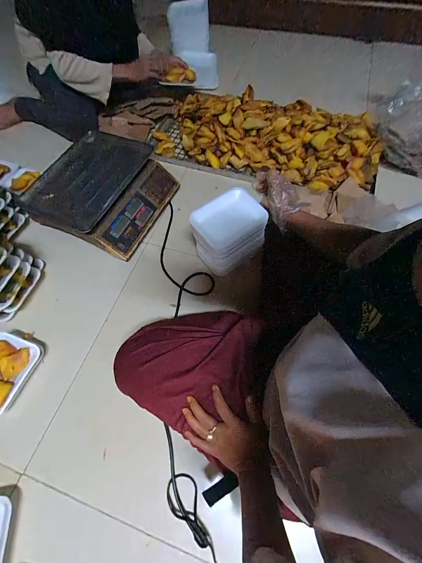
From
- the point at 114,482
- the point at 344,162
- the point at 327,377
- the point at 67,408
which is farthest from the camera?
the point at 344,162

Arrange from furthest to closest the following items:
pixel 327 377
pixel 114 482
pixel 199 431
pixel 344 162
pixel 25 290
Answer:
pixel 344 162
pixel 25 290
pixel 114 482
pixel 199 431
pixel 327 377

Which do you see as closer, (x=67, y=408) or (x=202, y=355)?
(x=202, y=355)

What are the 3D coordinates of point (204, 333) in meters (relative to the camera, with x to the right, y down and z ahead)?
(-0.012, 0.100, 0.472)

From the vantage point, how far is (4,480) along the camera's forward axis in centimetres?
47.8

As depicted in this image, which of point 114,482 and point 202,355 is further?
point 114,482

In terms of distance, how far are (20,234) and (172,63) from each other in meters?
0.762

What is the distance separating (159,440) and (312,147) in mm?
925

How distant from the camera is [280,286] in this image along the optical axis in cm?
50.5

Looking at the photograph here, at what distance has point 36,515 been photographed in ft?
1.474

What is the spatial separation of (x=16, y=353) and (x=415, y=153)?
119.4 cm

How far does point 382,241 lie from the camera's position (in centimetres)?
42.3

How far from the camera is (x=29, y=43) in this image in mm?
876

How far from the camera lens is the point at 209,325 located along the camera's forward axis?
1.653 feet

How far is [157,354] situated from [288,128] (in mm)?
808

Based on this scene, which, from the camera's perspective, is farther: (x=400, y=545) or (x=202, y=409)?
(x=202, y=409)

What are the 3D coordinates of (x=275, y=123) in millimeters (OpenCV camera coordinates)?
(212, -517, 796)

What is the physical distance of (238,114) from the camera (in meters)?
0.790

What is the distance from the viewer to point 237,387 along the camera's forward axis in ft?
1.324

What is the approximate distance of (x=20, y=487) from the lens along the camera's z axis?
18.61 inches

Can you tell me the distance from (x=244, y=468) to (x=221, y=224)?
45.1 centimetres

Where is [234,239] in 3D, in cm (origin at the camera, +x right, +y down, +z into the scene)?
(5.2, -9.4, 54.5)

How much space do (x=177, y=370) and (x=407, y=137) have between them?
933 millimetres
